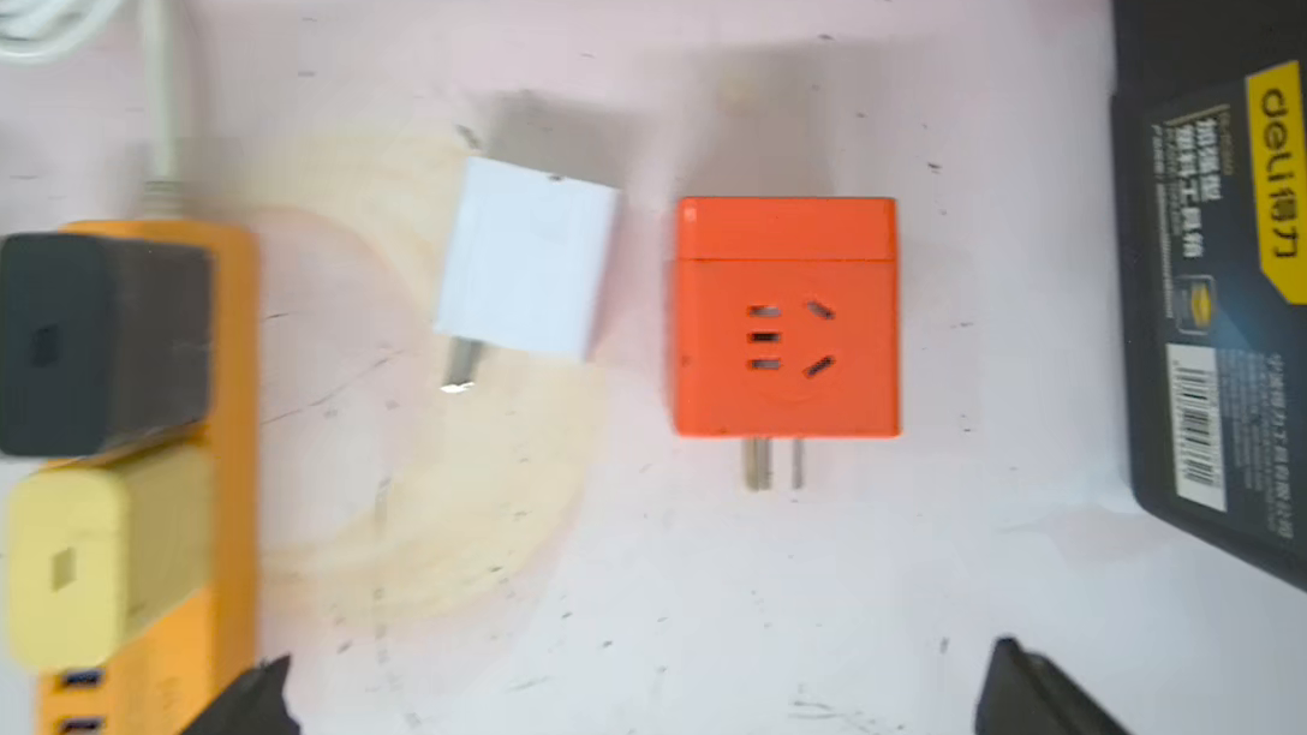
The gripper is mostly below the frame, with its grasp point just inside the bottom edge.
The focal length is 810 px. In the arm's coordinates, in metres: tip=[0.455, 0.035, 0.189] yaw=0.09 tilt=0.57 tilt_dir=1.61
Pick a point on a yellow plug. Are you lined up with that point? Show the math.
Yellow plug: pixel (109, 554)
Going straight down, the gripper lands at: (616, 472)
Offset right in the image ≈ -0.121 m
Offset up in the image ≈ -0.008 m
Image right, in the arm's axes = (cos(yaw), sin(yaw)) = (cos(0.09), sin(0.09)) = (0.996, 0.090)
Image up, in the arm's axes = (-sin(yaw), cos(yaw)) = (-0.090, 0.996)
Move = offset right × image right + offset up × image up = -0.121 × (0.996, 0.090) + (-0.008) × (-0.090, 0.996) = (-0.120, -0.019) m
Goal = tip + move = (0.455, 0.035) + (-0.120, -0.019) = (0.335, 0.016) m
Length of the move = √((-0.120)² + (-0.019)²) = 0.121 m
Lined up (within 0.02 m)? 0.121 ≥ 0.02, so no
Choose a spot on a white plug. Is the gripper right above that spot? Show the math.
White plug: pixel (524, 280)
Going straight down, the gripper lands at: (616, 472)
Offset right in the image ≈ -0.028 m
Offset up in the image ≈ 0.057 m
Image right, in the arm's axes = (cos(yaw), sin(yaw)) = (cos(0.09), sin(0.09)) = (0.996, 0.090)
Image up, in the arm's axes = (-sin(yaw), cos(yaw)) = (-0.090, 0.996)
Move = offset right × image right + offset up × image up = -0.028 × (0.996, 0.090) + 0.057 × (-0.090, 0.996) = (-0.033, 0.054) m
Goal = tip + move = (0.455, 0.035) + (-0.033, 0.054) = (0.422, 0.089) m
Length of the move = √((-0.033)² + 0.054²) = 0.063 m
Lined up (within 0.02 m)? 0.063 ≥ 0.02, so no
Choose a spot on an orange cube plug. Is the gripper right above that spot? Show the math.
Orange cube plug: pixel (788, 316)
Going straight down, the gripper lands at: (616, 472)
Offset right in the image ≈ 0.044 m
Offset up in the image ≈ 0.046 m
Image right, in the arm's axes = (cos(yaw), sin(yaw)) = (cos(0.09), sin(0.09)) = (0.996, 0.090)
Image up, in the arm's axes = (-sin(yaw), cos(yaw)) = (-0.090, 0.996)
Move = offset right × image right + offset up × image up = 0.044 × (0.996, 0.090) + 0.046 × (-0.090, 0.996) = (0.040, 0.050) m
Goal = tip + move = (0.455, 0.035) + (0.040, 0.050) = (0.495, 0.085) m
Length of the move = √(0.040² + 0.050²) = 0.064 m
Lined up (within 0.02 m)? 0.064 ≥ 0.02, so no
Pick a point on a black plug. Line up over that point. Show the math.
Black plug: pixel (94, 341)
Going straight down, the gripper lands at: (616, 472)
Offset right in the image ≈ -0.122 m
Offset up in the image ≈ 0.039 m
Image right, in the arm's axes = (cos(yaw), sin(yaw)) = (cos(0.09), sin(0.09)) = (0.996, 0.090)
Image up, in the arm's axes = (-sin(yaw), cos(yaw)) = (-0.090, 0.996)
Move = offset right × image right + offset up × image up = -0.122 × (0.996, 0.090) + 0.039 × (-0.090, 0.996) = (-0.125, 0.028) m
Goal = tip + move = (0.455, 0.035) + (-0.125, 0.028) = (0.330, 0.063) m
Length of the move = √((-0.125)² + 0.028²) = 0.128 m
Lined up before the move (within 0.02 m)? 0.128 ≥ 0.02, so no
